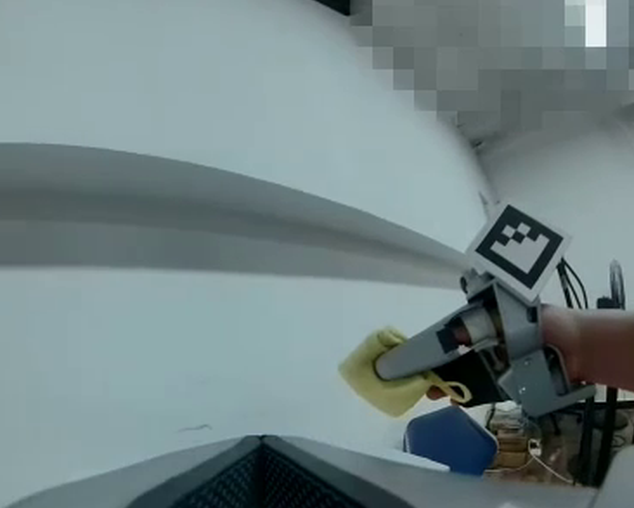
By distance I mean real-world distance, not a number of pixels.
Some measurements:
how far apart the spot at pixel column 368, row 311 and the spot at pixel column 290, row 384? about 391 millimeters
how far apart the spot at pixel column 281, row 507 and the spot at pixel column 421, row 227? about 1013 millimeters
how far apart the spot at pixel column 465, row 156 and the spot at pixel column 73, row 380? about 2380 millimeters
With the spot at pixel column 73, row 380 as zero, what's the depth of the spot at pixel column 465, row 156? about 1596 millimeters
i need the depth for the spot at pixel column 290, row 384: about 595 millimeters
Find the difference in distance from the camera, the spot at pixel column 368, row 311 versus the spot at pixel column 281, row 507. about 808 millimeters
